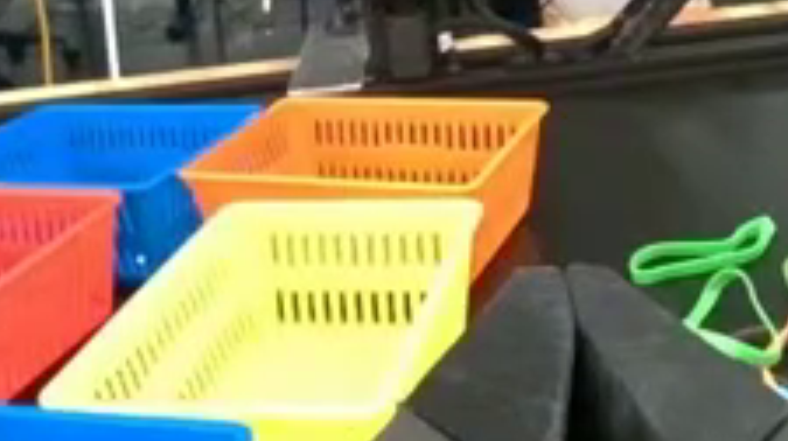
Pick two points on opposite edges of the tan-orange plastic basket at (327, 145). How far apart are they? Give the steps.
Real size ≈ 15.6 cm
Opposite edges: (234, 134), (529, 193)
Apparent size = √((529 − 234)² + (193 − 134)²) = 301 px
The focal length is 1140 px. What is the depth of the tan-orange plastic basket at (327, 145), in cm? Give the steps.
Depth = focal length × real size ÷ apparent size = 1140 × 15.6 ÷ 301 = 59.1 cm
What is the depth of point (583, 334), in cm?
8.8
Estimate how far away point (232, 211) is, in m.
0.475
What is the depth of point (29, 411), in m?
0.339
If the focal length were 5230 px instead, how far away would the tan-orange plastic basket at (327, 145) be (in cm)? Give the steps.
Depth = focal length × real size ÷ apparent size = 5230 × 15.6 ÷ 301 = 271.1 cm
